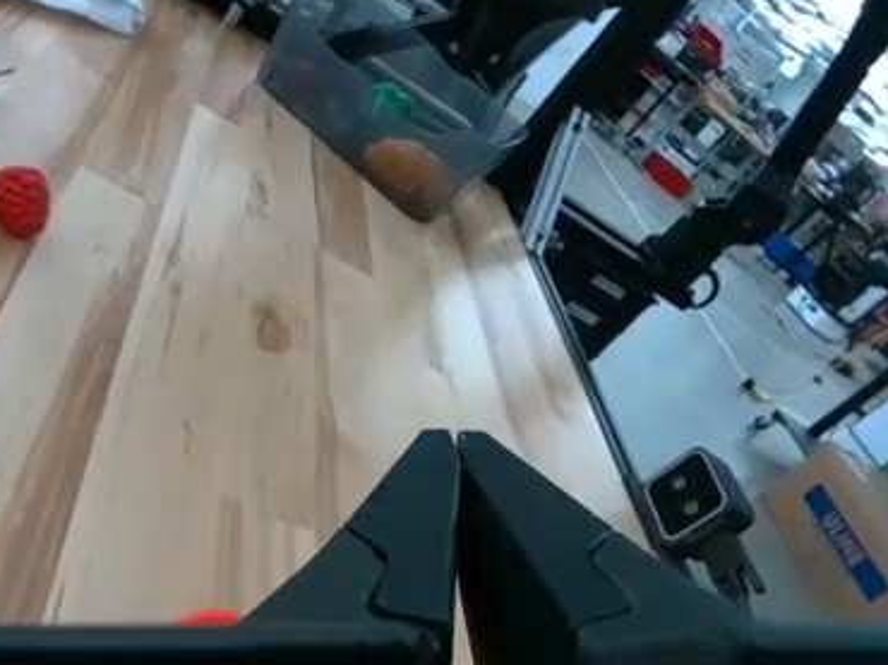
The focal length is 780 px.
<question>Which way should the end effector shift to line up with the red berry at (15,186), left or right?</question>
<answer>Left, as far as I can tell.</answer>
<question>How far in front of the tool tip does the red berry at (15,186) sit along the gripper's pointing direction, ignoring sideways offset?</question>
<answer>It's 20.8 cm.</answer>
